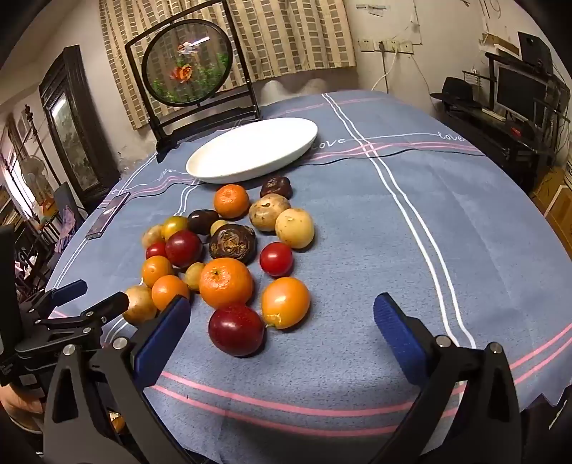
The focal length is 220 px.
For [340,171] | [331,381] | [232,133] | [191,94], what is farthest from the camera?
[191,94]

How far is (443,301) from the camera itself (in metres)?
0.129

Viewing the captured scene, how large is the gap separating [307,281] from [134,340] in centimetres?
14.1

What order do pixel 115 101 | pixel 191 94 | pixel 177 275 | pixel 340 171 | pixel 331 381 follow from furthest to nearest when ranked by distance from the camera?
pixel 115 101 → pixel 191 94 → pixel 340 171 → pixel 177 275 → pixel 331 381

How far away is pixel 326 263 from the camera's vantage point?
18.9 cm

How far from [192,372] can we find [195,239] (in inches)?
5.17

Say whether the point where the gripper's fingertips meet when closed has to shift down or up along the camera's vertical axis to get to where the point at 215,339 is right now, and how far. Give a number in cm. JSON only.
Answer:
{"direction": "down", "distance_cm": 3.5}

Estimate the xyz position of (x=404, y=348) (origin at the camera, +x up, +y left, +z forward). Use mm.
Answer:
(-47, -49, 71)

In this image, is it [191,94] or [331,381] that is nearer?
[331,381]

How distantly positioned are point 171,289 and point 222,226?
0.082 metres

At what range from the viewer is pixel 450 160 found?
0.806ft

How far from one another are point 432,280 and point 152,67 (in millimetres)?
817

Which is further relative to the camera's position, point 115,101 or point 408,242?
point 115,101

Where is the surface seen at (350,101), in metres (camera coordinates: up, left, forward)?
(0.377, -0.193, 0.526)

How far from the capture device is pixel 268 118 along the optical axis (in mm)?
574

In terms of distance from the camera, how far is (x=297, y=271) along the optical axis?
0.191 m

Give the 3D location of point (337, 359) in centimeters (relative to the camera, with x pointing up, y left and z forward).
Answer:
(-8.3, -3.6, 12.4)

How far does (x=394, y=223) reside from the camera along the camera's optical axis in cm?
19.9

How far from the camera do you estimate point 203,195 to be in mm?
334

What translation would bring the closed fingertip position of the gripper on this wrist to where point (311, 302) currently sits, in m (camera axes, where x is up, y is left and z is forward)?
(-0.018, -0.021, 0.036)

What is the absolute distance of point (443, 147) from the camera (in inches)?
10.65

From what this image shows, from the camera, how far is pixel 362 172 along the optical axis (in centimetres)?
27.4

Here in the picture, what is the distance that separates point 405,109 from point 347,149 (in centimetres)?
30.3

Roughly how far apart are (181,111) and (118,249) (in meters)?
1.195

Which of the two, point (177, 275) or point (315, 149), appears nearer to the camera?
point (177, 275)

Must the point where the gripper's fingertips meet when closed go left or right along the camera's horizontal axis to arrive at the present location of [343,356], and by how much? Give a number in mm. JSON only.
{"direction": "right", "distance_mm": 38}

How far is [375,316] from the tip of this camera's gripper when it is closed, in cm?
5.5
